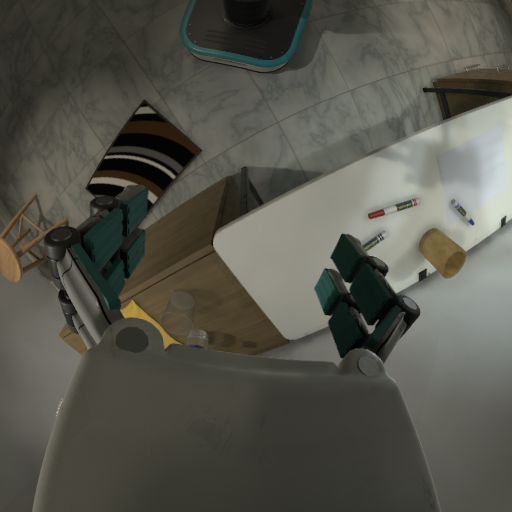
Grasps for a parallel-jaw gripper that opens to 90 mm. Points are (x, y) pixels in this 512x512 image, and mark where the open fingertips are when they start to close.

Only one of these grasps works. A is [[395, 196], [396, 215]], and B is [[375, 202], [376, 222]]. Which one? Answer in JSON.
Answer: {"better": "A", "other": "off_balance"}

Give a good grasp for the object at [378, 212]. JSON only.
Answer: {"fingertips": [[385, 197], [400, 215]]}

